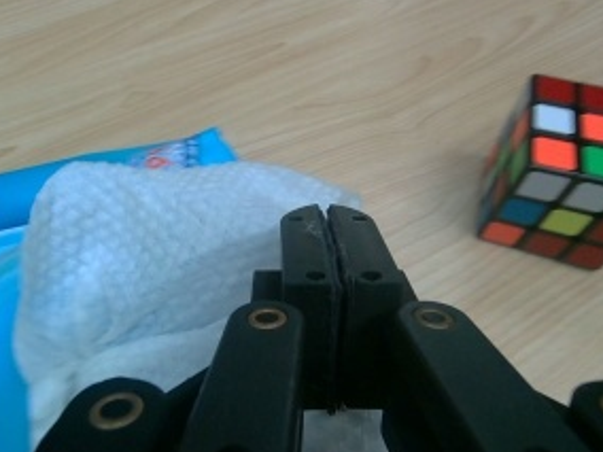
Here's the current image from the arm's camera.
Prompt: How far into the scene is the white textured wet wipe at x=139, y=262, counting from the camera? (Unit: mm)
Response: 131

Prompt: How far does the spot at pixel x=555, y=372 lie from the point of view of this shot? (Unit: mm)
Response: 192

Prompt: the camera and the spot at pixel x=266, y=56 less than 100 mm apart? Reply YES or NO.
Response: NO

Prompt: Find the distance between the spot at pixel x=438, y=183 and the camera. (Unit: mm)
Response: 245

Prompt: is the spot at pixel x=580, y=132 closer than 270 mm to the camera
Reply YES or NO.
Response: YES

